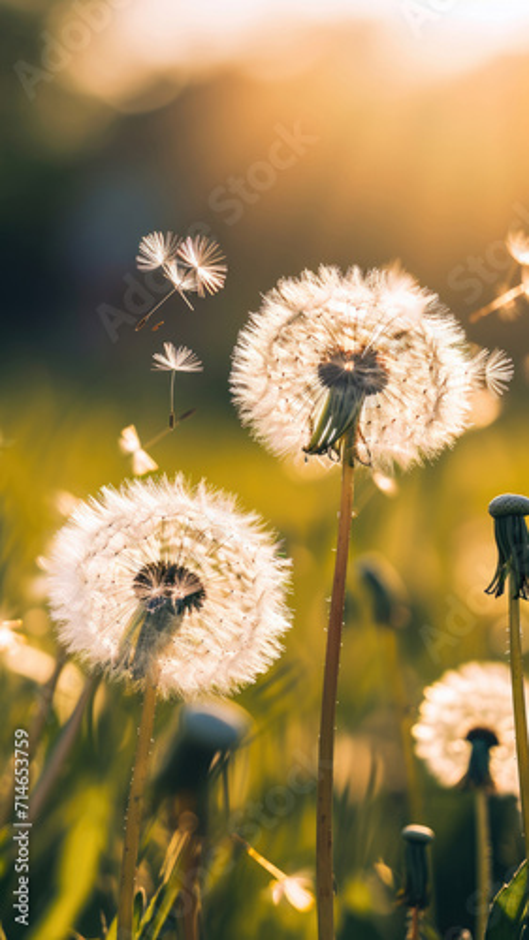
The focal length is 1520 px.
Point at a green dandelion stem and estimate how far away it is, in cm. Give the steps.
Location: (61, 751)
Edges: (31, 820), (95, 677)
Size in pixels = √((95 − 31)² + (820 − 677)²) = 157 px
True size ≈ 4.0 cm
Distance = focal length × true size ÷ size in pixels = 1520 × 4.0 ÷ 157 = 38.7 cm
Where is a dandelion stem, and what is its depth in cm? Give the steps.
Location: (403, 720)
Edges: (388, 630), (418, 818)
Size in pixels = √((418 − 388)² + (818 − 630)²) = 190 px
True size ≈ 5.2 cm
Distance = focal length × true size ÷ size in pixels = 1520 × 5.2 ÷ 190 = 41.6 cm
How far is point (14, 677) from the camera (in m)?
0.446
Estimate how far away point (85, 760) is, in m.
0.418
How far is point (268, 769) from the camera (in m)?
0.424
